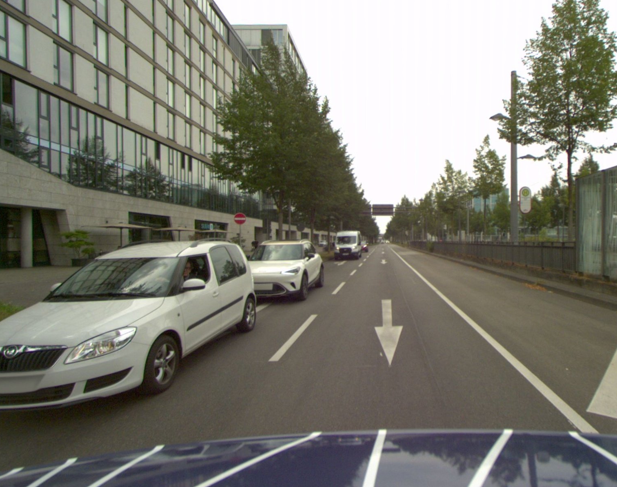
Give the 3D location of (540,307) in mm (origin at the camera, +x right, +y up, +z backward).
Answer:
(5367, -1488, -7686)

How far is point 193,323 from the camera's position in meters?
4.98

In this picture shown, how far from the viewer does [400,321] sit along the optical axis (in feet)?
23.8

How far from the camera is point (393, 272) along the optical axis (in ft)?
58.7

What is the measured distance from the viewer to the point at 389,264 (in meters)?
24.2

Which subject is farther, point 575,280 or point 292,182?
point 292,182

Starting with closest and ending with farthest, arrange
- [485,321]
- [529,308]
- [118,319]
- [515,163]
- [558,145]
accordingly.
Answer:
1. [118,319]
2. [485,321]
3. [529,308]
4. [558,145]
5. [515,163]

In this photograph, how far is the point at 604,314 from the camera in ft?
21.5

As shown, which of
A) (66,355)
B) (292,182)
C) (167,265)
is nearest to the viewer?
(66,355)

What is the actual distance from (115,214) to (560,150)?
28501 mm

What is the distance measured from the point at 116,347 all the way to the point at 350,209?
3637cm

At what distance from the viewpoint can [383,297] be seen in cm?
1054

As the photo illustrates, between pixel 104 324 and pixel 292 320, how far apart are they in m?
4.42

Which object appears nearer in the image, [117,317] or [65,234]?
[117,317]

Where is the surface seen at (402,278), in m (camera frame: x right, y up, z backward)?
(3.99, -1.47, -15.02)

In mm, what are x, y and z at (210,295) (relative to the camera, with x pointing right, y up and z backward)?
(-1273, -718, -5531)

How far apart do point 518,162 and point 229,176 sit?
16123mm

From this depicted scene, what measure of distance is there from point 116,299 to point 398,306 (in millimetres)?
5787

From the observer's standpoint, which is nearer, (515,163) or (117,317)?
(117,317)

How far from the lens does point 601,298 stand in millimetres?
7494

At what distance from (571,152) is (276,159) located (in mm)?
13341

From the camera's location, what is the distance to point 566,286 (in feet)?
29.9

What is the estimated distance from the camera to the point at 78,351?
3.75 m
